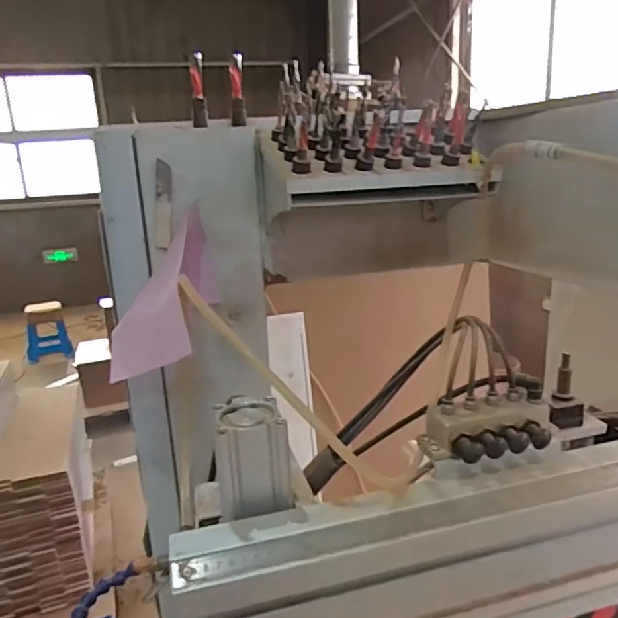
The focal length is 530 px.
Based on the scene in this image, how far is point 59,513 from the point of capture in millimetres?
1636

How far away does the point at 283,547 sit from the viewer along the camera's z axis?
435 millimetres

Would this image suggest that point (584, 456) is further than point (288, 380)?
No

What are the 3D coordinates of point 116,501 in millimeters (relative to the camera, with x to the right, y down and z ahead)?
(-858, 855, 2350)

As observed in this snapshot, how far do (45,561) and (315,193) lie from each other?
1678mm

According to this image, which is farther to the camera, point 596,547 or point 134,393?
point 134,393

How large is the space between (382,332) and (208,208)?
1217 mm

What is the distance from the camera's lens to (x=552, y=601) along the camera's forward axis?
0.52 metres

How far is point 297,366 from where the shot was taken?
5.912 ft

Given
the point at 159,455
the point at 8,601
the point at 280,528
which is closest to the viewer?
the point at 280,528

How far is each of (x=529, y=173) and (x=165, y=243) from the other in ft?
1.51

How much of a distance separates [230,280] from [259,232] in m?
0.07

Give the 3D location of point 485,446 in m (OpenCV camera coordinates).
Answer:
(0.166, 0.129, 0.496)

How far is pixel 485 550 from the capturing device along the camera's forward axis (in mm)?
477

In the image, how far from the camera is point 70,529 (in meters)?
1.67

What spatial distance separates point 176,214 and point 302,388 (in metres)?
1.26

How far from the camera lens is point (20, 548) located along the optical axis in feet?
5.39

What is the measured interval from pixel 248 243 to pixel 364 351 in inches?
46.34

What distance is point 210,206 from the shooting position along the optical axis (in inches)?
25.14

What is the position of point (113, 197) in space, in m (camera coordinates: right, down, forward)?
(-0.228, -0.130, 0.616)

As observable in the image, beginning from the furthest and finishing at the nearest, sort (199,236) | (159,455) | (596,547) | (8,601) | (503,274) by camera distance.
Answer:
1. (503,274)
2. (8,601)
3. (159,455)
4. (199,236)
5. (596,547)

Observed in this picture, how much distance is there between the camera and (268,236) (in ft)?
2.25

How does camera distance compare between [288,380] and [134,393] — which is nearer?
[134,393]
